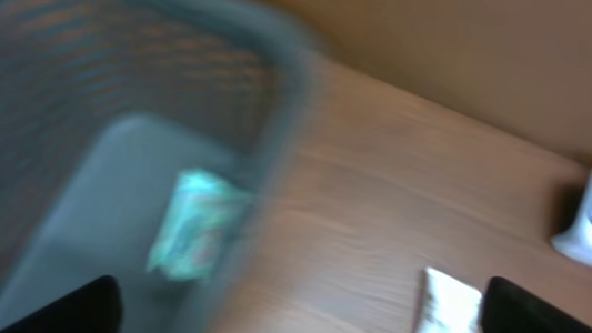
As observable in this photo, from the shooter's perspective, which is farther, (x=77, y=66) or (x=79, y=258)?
(x=79, y=258)

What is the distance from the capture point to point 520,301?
0.247 ft

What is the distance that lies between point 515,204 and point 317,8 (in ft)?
1.43

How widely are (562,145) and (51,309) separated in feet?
2.32

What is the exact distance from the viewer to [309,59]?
0.924 feet

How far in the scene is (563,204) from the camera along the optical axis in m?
0.57

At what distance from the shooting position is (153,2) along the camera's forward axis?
0.31 meters

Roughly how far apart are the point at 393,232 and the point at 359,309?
0.12m

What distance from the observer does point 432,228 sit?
535mm

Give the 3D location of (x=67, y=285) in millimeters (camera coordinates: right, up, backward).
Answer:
(-282, -147, -440)

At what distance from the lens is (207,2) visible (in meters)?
0.29

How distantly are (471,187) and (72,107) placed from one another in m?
0.57

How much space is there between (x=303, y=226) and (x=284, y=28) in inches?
11.96

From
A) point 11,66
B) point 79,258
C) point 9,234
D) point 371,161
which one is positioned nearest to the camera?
point 11,66

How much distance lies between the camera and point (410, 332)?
0.48 metres

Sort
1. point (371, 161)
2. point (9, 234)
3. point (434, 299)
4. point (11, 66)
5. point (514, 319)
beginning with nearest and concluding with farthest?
1. point (514, 319)
2. point (11, 66)
3. point (9, 234)
4. point (434, 299)
5. point (371, 161)

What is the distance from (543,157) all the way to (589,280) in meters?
0.20

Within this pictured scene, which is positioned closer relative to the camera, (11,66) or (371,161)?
(11,66)

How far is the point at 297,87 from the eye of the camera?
10.76 inches

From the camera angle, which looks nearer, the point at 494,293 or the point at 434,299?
the point at 494,293

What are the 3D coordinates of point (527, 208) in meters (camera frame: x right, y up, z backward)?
(0.362, -0.065, -0.560)

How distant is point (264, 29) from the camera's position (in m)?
0.29

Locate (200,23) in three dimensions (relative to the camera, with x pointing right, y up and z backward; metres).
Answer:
(-0.082, 0.123, -0.310)
